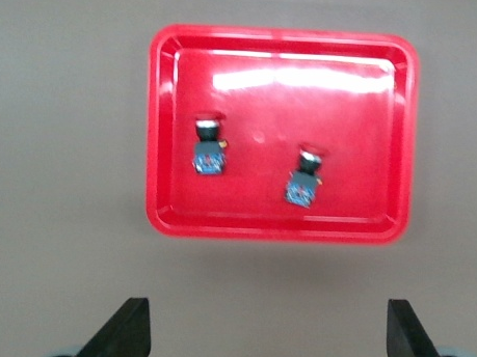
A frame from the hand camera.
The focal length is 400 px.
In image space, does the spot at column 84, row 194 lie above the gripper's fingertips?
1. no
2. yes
2.

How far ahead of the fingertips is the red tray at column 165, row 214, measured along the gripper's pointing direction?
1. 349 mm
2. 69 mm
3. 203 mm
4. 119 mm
1.

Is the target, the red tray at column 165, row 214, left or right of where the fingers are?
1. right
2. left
2.

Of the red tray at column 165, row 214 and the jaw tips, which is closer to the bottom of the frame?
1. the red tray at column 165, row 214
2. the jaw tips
2.

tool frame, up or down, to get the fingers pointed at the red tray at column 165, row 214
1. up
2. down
2.

